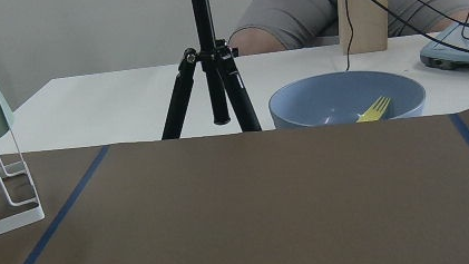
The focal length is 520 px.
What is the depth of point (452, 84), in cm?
89.0
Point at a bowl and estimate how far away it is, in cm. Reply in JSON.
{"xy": [324, 99], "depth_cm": 74.5}
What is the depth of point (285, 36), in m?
1.30
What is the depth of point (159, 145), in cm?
61.4
